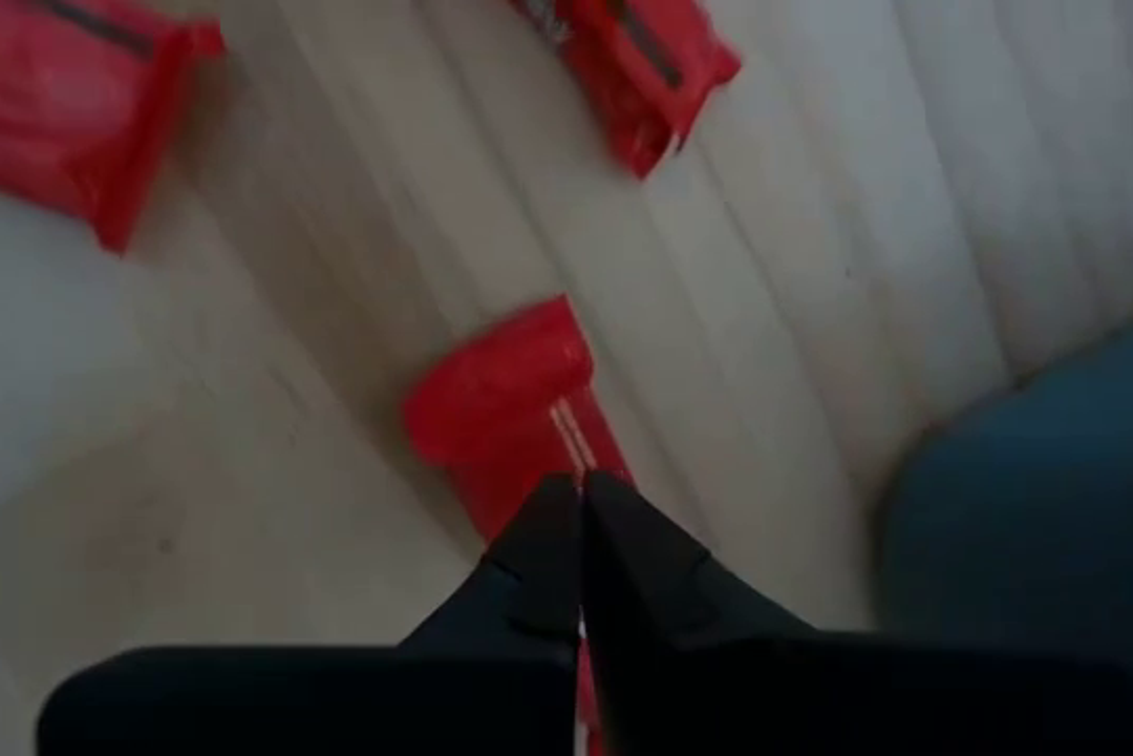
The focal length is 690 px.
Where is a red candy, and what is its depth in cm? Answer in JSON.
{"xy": [500, 400], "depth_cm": 12.0}
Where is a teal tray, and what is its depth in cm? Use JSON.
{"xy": [1035, 505], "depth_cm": 12.1}
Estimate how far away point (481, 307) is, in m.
0.127
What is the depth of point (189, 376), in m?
0.115
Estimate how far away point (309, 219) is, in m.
0.117
